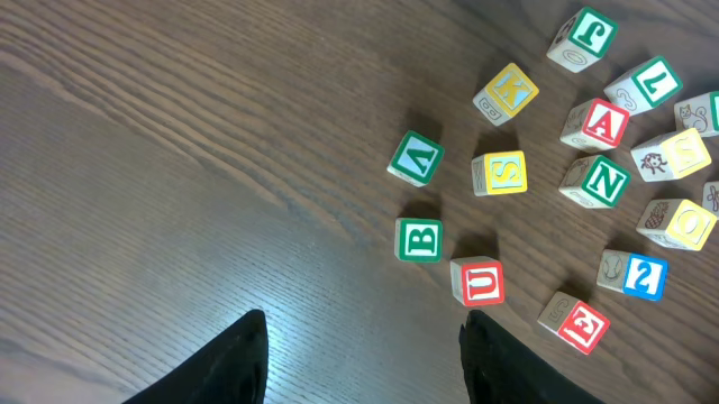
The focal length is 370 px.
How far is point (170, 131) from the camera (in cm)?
28.9
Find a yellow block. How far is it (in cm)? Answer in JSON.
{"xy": [512, 90], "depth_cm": 26.4}
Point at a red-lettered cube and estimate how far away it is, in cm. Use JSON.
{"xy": [478, 276], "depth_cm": 26.1}
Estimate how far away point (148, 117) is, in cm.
28.9
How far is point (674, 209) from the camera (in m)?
0.267
